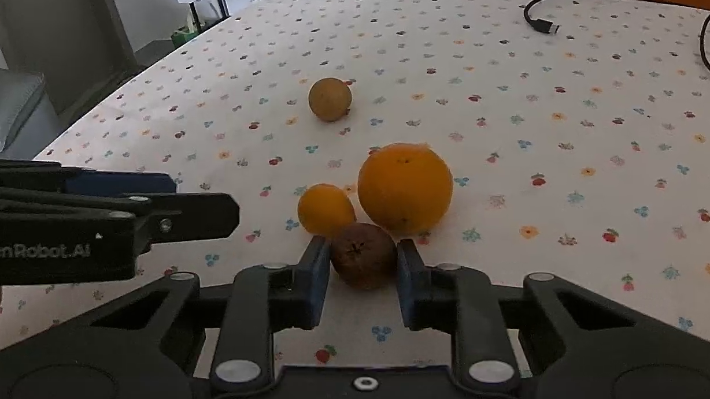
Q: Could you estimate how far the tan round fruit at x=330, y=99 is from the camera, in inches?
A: That's 10.0 inches.
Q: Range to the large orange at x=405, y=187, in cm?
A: About 16.6 centimeters.
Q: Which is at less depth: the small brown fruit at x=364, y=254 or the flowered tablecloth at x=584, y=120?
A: The closer one is the small brown fruit.
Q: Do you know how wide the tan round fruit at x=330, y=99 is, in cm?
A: Just about 2.6 centimeters.
